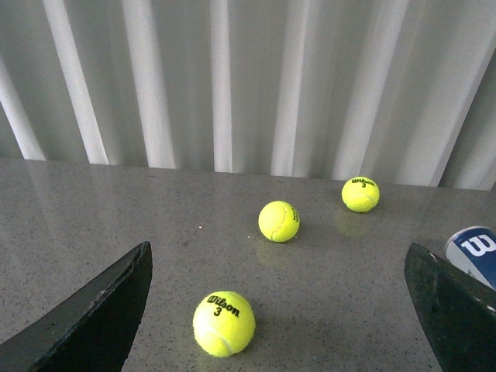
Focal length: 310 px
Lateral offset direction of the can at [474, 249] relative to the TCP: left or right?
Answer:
right
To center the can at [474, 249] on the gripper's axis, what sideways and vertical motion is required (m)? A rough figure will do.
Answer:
right 0.27 m / down 0.18 m
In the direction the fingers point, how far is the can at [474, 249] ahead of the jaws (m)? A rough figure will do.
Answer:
0.21 m
